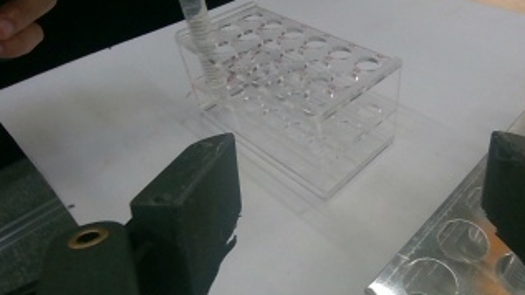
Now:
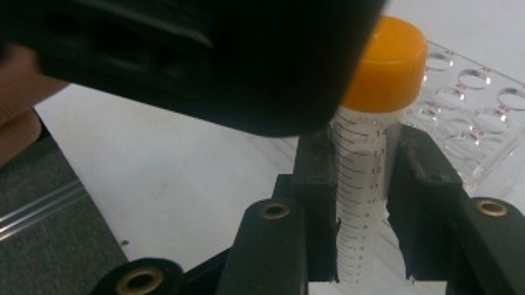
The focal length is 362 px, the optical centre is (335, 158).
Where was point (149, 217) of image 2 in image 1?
[93, 186]
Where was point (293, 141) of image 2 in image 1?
[217, 120]
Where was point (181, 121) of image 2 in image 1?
[123, 113]
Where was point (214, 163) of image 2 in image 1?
[150, 142]
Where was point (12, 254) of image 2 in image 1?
out of view
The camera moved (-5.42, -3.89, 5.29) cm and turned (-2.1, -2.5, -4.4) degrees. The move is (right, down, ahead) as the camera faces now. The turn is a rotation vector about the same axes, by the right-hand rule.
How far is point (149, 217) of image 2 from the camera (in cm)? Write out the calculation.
Same point in image 1: (93, 186)
Lens distortion: small
Corrected for the turn = (93, 186) rotated by (2.1, 2.5, 4.4) degrees = (115, 155)
Parallax in y = 155 − 217 = -62 px
Pixels from centre = 155 − 158 = -3 px
Depth = (focal length × move down − pixels from centre × move ahead) ÷ parallax = (362 × (-3.89) − (-3) × 5.29) ÷ (-62) = (-1408.18 − (-15.87)) ÷ (-62) = -1392.31 ÷ (-62) = 22.5 cm
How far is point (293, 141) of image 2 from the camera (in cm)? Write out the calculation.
Same point in image 1: (217, 120)
Lens distortion: small
Corrected for the turn = (217, 120) rotated by (2.1, 2.5, 4.4) degrees = (237, 99)
Parallax in x = 237 − 293 = -56 px
Pixels from centre = 237 − 335 = -98 px
Depth = (focal length × move right − pixels from centre × move ahead) ÷ parallax = (362 × (-5.42) − (-98) × 5.29) ÷ (-56) = (-1962.04 − (-518.42)) ÷ (-56) = -1443.62 ÷ (-56) = 25.8 cm
